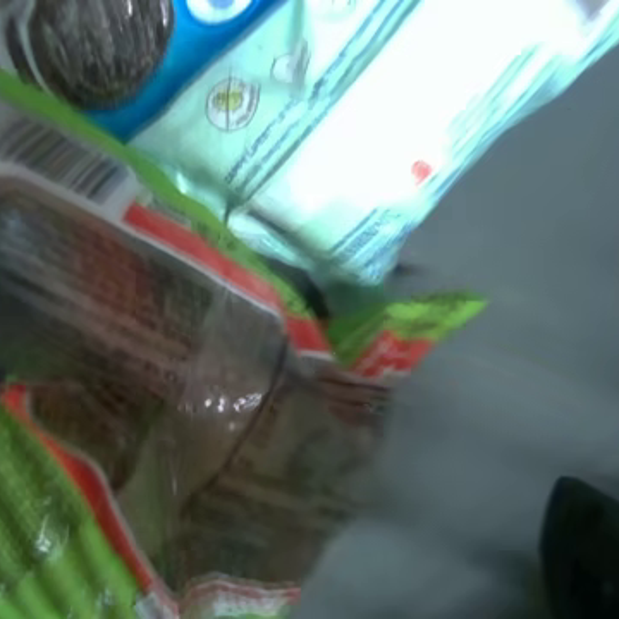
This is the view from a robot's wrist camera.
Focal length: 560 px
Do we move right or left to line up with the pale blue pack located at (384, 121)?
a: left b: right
b: right
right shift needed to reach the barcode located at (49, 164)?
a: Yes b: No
b: No
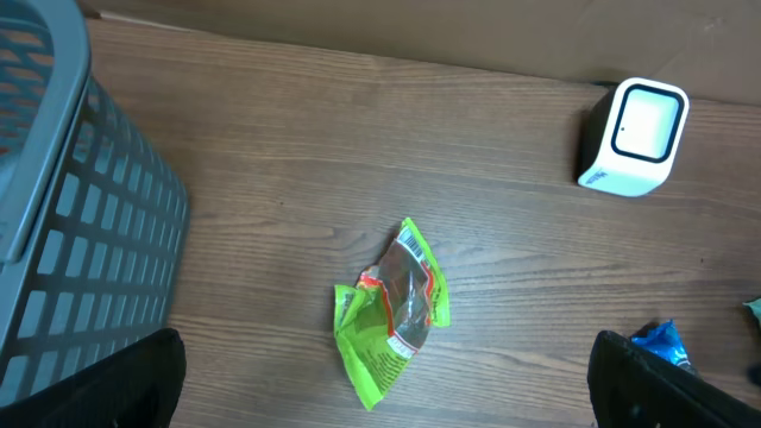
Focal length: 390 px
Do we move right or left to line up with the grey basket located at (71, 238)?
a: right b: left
b: left
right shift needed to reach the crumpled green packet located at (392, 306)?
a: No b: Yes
b: Yes
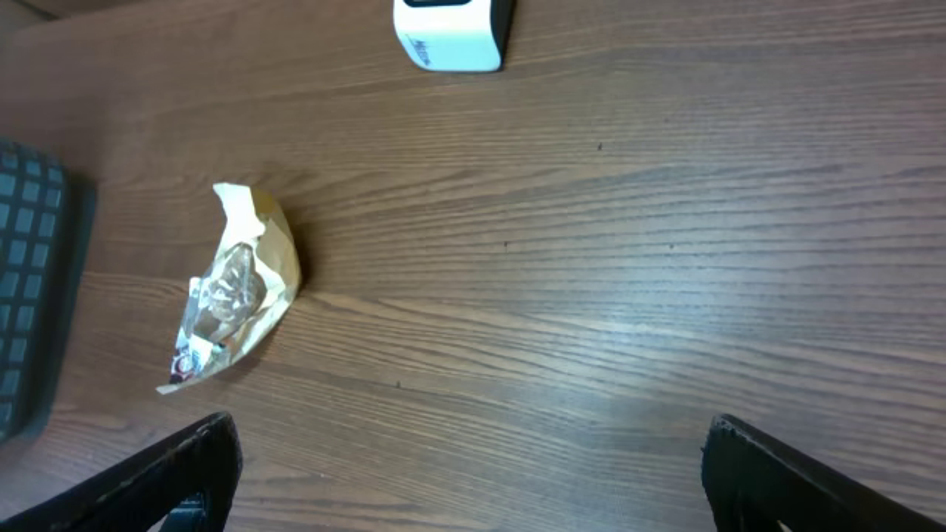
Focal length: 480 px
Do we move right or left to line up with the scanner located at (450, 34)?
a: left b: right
a: left
